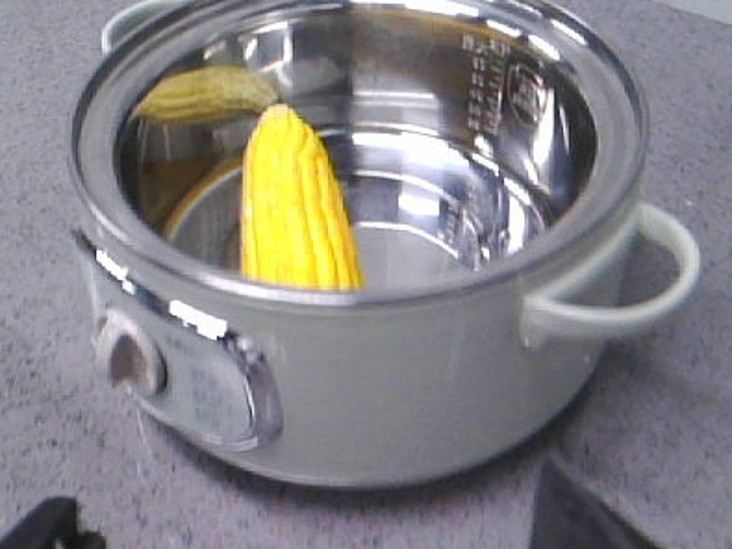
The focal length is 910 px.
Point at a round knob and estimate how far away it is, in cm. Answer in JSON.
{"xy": [126, 351], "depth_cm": 35.5}
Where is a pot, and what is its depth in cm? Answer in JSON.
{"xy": [477, 119], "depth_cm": 45.9}
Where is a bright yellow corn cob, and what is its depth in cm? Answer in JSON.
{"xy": [295, 234], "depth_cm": 39.1}
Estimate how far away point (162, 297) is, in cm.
33.6
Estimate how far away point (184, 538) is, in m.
0.399
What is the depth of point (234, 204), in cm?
46.9
